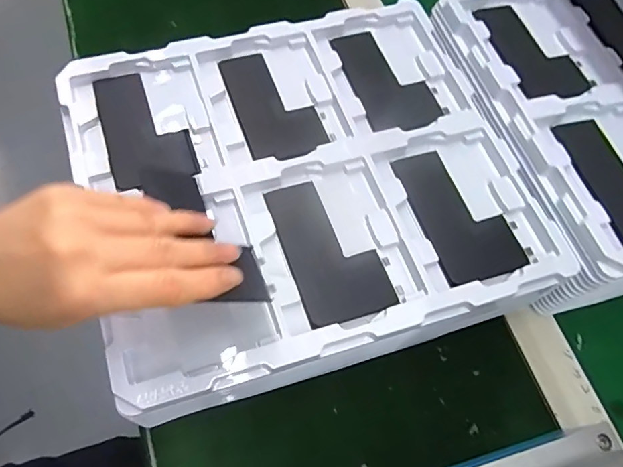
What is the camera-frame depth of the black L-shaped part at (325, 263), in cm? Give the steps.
Opposite edges: (305, 183), (356, 318)
True size parallel to the image plane ≈ 10.0 cm
Size in the image = sqrt((356 - 305)^2 + (318 - 183)^2) = 144 px
Focal length ≈ 480 px
Distance = focal length * true size / size in the image = 480 * 10.0 / 144 = 33.3 cm
